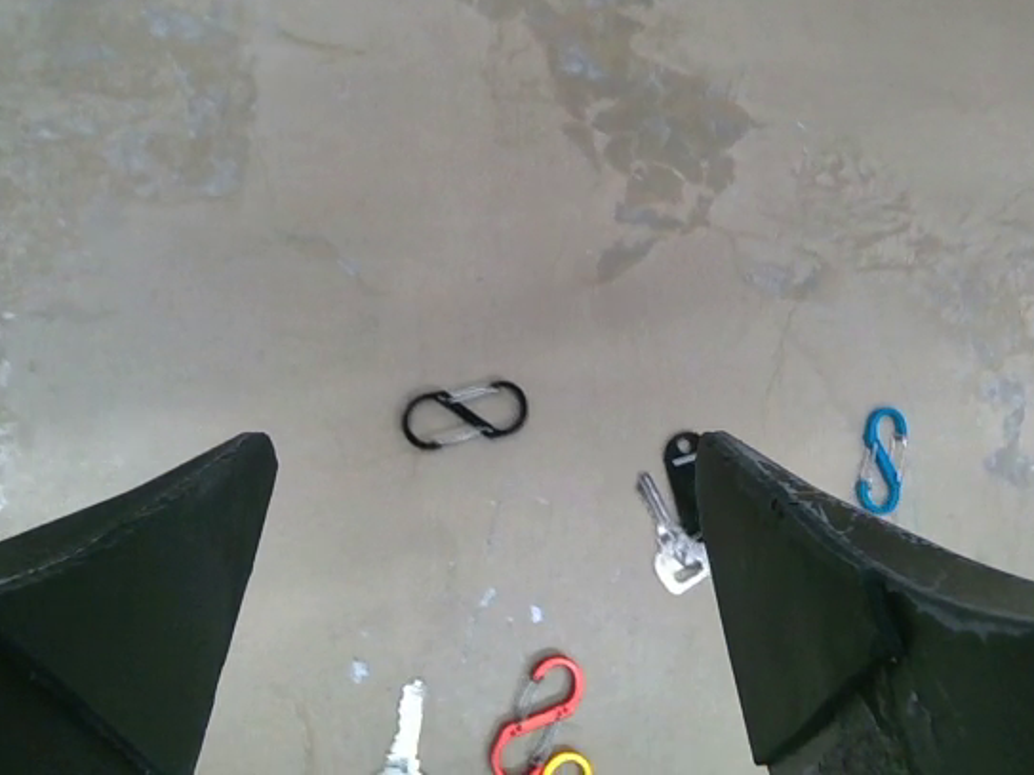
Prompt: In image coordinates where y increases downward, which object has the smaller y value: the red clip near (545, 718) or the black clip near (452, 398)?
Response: the black clip

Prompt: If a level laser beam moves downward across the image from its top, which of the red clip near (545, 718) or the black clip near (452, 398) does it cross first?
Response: the black clip

